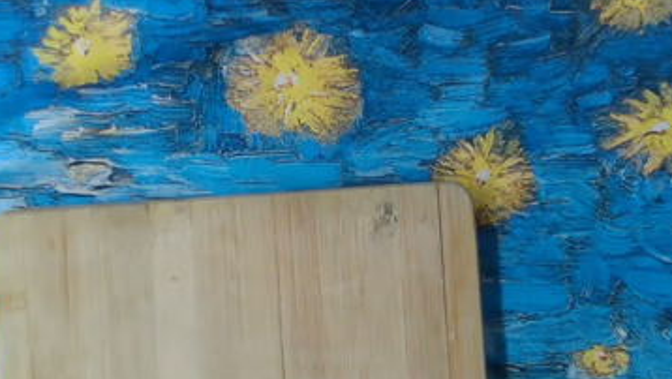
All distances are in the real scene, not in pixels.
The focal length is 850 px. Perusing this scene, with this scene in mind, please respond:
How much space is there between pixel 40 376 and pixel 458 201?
218mm

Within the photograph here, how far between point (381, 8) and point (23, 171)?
0.640 feet

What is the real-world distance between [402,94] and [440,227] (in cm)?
7.1

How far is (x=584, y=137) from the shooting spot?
426mm

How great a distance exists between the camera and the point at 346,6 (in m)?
0.429

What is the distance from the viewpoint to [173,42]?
42.8cm

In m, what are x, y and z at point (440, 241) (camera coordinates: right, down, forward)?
(0.050, 0.025, 0.407)

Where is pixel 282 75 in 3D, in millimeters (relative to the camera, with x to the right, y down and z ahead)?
(-27, -56, 425)

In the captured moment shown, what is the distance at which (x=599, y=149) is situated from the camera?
42.5cm

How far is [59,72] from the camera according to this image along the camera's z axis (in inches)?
16.77

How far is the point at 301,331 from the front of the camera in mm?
405

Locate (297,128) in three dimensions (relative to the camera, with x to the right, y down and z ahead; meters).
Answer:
(-0.019, -0.031, 0.428)

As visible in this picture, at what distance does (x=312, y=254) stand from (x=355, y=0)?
12.9 centimetres

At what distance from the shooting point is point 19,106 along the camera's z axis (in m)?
0.423

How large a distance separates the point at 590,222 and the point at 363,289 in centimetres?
12.0

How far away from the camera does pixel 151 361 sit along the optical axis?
405mm

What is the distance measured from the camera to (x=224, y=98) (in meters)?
0.424

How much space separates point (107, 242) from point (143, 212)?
2.2cm
